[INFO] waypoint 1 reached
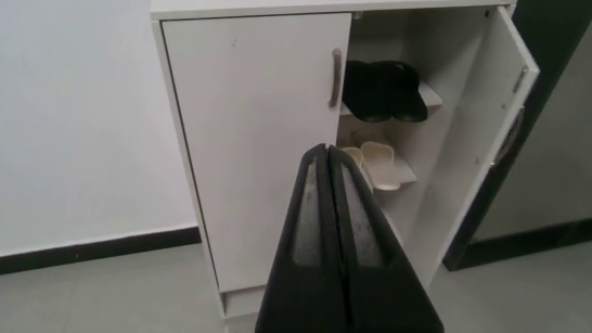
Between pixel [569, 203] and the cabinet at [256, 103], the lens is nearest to the cabinet at [256, 103].
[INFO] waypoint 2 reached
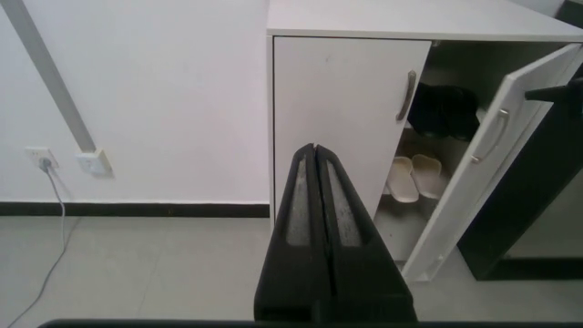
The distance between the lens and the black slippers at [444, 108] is 66.0 centimetres.
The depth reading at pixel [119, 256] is 100.2 centimetres.
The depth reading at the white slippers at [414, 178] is 81.0 centimetres.
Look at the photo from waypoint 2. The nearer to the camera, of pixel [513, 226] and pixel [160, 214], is pixel [513, 226].
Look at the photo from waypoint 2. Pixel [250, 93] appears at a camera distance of 80.2 centimetres.
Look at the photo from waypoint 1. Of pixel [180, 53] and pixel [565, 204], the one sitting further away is pixel [565, 204].
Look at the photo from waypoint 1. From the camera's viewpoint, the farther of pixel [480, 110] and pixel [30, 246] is pixel [30, 246].
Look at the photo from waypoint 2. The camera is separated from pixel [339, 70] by 47.0 centimetres.
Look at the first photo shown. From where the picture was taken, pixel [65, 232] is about 95.8 centimetres away.
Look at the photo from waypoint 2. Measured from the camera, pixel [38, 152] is 92.7 centimetres away.
